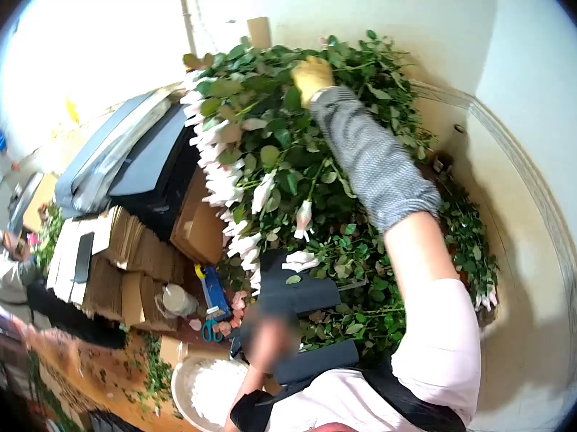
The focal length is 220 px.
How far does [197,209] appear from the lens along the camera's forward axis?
0.706 metres

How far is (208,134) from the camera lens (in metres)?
0.446

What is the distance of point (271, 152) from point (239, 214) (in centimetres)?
24.0

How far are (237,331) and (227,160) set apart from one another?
1.744ft

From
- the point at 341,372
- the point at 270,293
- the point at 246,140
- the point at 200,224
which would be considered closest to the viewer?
the point at 341,372

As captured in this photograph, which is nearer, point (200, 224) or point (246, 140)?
point (246, 140)

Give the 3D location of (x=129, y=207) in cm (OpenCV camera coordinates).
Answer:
(-49.0, -2.6, 55.5)

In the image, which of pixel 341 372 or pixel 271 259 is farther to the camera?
pixel 271 259

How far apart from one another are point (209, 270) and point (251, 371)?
414 mm

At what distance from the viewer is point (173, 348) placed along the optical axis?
3.782ft

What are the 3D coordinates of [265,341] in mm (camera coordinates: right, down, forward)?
(-67, 362, 565)

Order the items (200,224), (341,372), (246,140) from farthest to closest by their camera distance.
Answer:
(200,224), (246,140), (341,372)

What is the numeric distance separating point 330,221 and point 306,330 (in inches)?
14.10

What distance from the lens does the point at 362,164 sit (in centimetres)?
31.5

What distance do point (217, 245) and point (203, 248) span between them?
7.4 cm

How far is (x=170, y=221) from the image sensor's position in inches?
26.42

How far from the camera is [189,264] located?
86.5cm

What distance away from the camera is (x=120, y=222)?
51.5 cm

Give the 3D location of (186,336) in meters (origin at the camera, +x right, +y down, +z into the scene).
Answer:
(-0.376, 0.443, 0.665)

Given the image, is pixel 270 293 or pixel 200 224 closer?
pixel 270 293

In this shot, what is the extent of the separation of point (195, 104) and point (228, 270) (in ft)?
1.941

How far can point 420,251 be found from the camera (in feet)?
0.728

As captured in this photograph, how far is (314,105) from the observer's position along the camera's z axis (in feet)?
1.224
